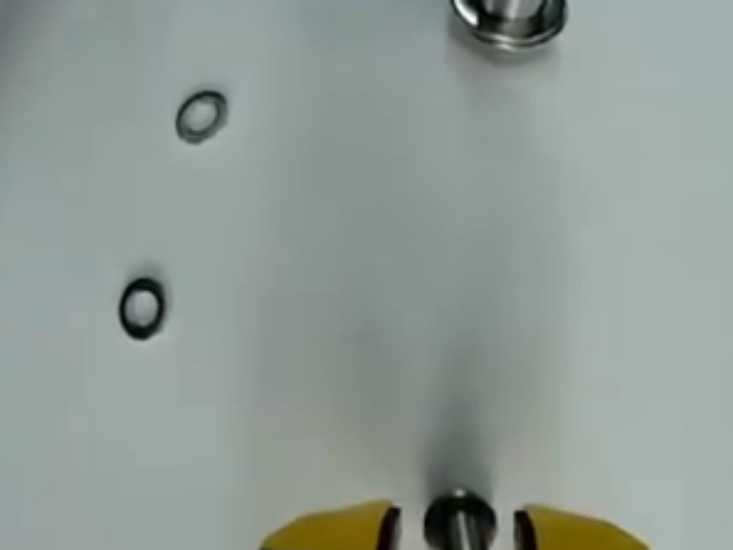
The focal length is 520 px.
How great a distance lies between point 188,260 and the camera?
0.153m

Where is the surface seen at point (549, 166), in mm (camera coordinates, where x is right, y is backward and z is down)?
(53, -144, -32)

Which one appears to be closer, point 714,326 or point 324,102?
point 714,326

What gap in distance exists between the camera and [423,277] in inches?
5.63

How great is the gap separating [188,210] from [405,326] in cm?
7.6

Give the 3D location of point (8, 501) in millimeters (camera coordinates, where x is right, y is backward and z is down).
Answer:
(-138, -150, 83)

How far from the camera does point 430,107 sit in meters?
0.151

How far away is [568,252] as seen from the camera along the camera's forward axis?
0.139m

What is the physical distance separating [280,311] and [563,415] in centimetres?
8.4

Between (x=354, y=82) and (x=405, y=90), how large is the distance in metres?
0.017

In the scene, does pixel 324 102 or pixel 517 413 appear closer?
pixel 517 413

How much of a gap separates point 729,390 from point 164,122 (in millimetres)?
199

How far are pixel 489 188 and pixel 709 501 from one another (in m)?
0.116

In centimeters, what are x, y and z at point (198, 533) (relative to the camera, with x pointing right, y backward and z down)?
(-5.3, -13.9, 7.7)

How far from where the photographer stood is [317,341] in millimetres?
144

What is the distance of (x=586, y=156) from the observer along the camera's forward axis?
0.143m

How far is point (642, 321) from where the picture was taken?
133mm

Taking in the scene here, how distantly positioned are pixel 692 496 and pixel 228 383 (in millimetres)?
140

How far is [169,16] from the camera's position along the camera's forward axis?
0.564 feet

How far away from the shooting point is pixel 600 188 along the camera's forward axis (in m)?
0.141
